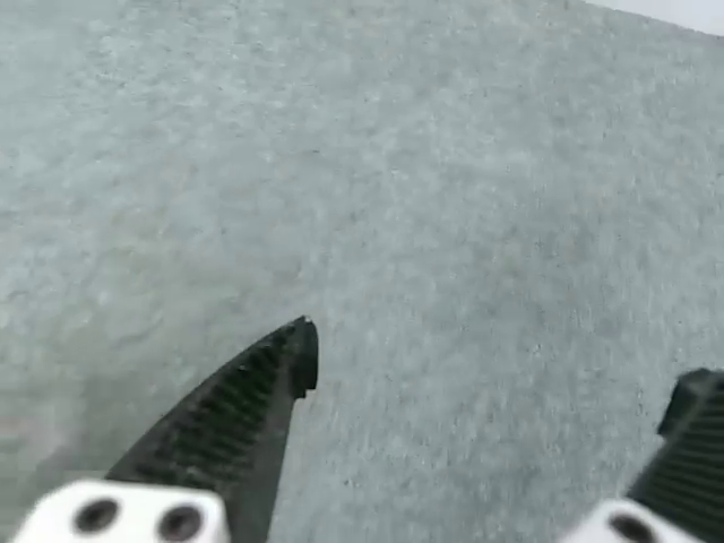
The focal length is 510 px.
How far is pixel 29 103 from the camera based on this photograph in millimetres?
304

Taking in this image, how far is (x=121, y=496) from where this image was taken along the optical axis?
0.07 metres

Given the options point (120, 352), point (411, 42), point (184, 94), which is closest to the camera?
point (120, 352)

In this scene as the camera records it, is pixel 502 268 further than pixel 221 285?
Yes

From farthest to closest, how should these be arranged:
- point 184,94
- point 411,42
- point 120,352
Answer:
point 411,42, point 184,94, point 120,352

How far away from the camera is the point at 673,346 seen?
1.174ft

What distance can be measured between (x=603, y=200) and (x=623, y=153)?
0.05 meters

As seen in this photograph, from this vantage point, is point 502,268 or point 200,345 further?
point 502,268

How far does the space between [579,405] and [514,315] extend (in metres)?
0.07

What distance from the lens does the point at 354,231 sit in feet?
1.08

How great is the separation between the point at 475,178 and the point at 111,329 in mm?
249

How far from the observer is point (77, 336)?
0.28m

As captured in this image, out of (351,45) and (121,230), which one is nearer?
(121,230)

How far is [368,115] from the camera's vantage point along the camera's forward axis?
0.35 meters

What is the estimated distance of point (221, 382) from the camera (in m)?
0.11

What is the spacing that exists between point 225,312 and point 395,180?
14.0cm

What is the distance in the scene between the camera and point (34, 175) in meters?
0.29

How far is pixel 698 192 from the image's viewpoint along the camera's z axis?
1.296 ft

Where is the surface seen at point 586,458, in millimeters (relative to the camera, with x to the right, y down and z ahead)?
(146, 122, 326)

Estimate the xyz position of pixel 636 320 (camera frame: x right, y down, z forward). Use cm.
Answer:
(19.4, 3.8, 35.6)

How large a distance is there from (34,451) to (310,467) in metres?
0.14

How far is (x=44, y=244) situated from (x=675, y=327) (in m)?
0.41

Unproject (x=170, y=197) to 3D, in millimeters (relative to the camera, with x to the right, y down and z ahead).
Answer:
(-111, -41, 309)
